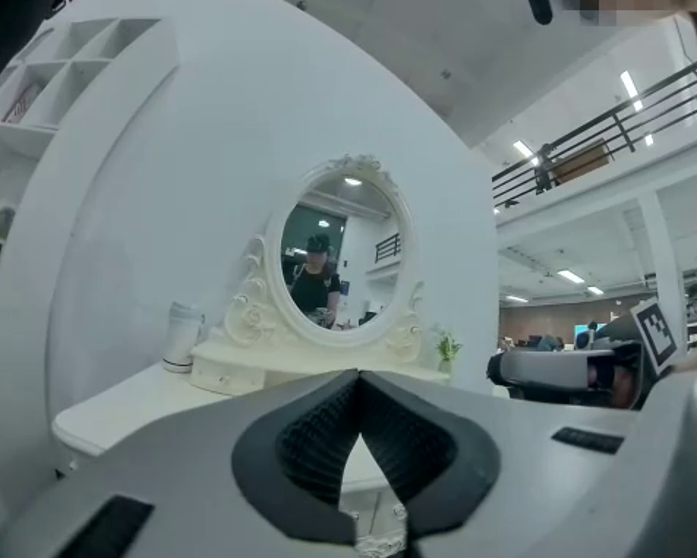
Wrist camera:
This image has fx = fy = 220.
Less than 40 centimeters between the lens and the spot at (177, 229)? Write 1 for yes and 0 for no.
0
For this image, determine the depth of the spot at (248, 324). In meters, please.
It's 0.60 meters away.
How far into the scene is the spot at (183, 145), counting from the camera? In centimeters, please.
63 centimeters or so.
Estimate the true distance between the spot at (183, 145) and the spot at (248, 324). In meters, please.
I'd say 0.70 meters.
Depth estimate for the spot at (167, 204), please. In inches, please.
The camera is 24 inches from the spot at (167, 204).
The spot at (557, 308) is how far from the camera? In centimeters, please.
Roughly 467 centimeters from the viewpoint.
